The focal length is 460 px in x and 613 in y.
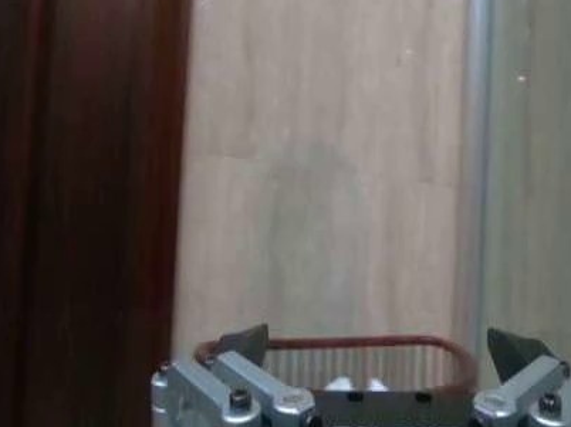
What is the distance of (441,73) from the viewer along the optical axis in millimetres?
804

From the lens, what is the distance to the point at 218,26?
70.9cm

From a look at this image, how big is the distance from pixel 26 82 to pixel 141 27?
0.626 feet

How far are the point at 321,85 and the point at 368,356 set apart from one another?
337 millimetres

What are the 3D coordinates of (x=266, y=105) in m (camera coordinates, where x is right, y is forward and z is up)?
(-0.027, 0.727, 0.127)

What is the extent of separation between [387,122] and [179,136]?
33.7cm

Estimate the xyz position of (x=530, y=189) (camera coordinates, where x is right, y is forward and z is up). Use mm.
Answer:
(420, 744, 31)

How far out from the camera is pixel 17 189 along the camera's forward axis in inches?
29.20

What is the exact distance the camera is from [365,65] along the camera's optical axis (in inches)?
30.18

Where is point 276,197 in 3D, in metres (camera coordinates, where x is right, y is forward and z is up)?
(-0.012, 0.732, 0.020)

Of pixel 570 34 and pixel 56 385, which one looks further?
pixel 56 385

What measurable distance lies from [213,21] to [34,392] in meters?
0.488

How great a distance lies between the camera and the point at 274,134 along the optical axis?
0.731 metres

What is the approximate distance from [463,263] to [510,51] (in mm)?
303

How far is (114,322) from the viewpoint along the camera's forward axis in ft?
2.553

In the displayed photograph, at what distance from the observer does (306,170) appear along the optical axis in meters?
0.743

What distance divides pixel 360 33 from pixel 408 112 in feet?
0.436

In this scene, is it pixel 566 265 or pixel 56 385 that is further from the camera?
pixel 56 385

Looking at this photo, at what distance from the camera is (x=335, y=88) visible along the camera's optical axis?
0.754m

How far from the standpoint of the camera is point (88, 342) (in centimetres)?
77.0
